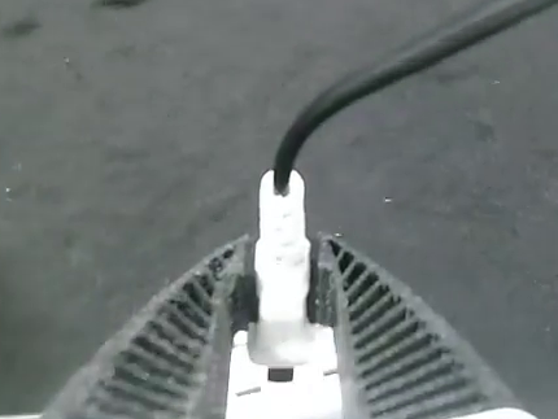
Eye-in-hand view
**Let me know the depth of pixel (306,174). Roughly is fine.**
Around 0.21 m.

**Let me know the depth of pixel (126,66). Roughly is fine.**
Around 0.24 m.

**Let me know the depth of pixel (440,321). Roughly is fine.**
Around 0.10 m.

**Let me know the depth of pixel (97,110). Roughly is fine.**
Around 0.22 m.

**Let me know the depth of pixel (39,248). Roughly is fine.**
Around 0.19 m.

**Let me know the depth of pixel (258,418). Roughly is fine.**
Around 0.15 m.

